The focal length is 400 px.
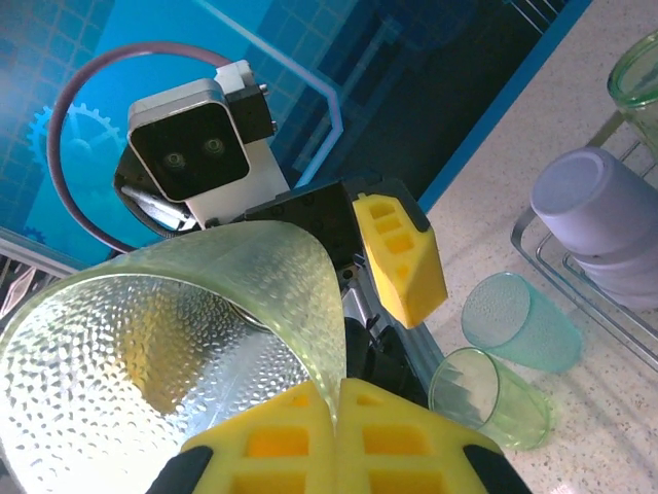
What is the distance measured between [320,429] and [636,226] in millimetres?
306

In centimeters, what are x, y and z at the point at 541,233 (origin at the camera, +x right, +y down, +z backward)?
(25.9, -2.2, -49.2)

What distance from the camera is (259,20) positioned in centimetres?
62.9

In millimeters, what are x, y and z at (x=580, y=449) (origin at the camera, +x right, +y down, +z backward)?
(217, 172, -346)

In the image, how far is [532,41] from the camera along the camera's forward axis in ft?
2.31

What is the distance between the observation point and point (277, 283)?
92 millimetres

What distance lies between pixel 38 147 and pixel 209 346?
712mm

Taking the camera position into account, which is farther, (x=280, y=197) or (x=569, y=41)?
(x=569, y=41)

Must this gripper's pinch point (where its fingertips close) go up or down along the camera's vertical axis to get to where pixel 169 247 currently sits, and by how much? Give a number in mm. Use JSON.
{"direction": "up", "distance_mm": 35}

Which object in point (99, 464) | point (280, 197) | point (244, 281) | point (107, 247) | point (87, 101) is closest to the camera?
point (244, 281)

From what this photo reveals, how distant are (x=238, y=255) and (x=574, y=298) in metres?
0.42

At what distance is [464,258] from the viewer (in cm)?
59.2

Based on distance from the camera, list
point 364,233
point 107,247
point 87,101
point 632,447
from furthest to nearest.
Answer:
1. point 107,247
2. point 87,101
3. point 632,447
4. point 364,233

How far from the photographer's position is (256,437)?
69 millimetres

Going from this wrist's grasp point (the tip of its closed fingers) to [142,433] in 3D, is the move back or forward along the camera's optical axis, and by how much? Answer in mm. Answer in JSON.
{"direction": "forward", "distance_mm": 25}

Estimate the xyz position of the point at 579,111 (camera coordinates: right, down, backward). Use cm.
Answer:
(33.3, -18.6, -53.3)

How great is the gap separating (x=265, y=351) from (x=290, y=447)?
76 millimetres

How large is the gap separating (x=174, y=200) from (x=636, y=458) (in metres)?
0.38

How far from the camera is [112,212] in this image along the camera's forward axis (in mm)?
730

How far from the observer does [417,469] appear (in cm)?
5.8

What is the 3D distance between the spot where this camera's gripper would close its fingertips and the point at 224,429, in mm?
32

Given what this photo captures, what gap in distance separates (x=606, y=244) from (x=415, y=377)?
1.093ft

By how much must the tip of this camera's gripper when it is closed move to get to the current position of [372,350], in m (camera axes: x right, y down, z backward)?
(0.056, 0.099, -0.452)

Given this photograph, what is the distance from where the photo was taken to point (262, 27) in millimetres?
633

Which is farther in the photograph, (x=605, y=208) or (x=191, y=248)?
(x=605, y=208)

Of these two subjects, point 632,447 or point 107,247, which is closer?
point 632,447

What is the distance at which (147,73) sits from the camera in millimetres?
637
